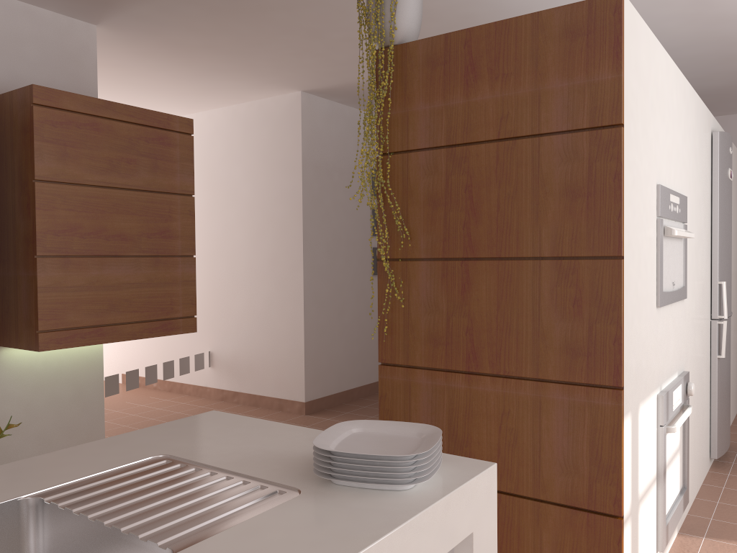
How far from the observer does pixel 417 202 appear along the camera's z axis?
92.2 inches

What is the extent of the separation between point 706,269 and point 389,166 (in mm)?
2090

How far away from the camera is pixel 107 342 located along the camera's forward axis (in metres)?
3.16

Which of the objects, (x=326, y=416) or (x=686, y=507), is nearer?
(x=686, y=507)

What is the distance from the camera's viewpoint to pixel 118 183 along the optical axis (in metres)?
3.20

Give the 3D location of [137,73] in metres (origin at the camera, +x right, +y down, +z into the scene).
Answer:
(-1.59, -1.40, 4.39)

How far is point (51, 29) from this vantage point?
3292 millimetres

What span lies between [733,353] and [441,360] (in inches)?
130

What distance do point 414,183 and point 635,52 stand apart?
841 mm

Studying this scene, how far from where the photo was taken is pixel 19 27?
316 cm

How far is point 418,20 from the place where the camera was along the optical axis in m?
2.39

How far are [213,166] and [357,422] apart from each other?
4.54 metres

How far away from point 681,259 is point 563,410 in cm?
113

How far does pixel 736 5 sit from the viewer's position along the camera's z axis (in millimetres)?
3306

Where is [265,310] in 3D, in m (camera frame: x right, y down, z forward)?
(-0.83, 0.28, 5.16)

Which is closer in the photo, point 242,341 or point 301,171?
point 301,171

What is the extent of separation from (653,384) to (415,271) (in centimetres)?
96

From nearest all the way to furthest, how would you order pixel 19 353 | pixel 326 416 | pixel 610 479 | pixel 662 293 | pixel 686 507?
pixel 610 479 < pixel 662 293 < pixel 686 507 < pixel 19 353 < pixel 326 416

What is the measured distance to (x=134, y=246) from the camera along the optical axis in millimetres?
3279

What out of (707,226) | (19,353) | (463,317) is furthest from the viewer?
(707,226)

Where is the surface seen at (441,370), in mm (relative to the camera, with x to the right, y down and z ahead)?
(267, 343, 2329)

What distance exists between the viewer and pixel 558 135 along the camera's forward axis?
6.70 ft

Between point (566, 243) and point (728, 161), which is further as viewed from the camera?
point (728, 161)
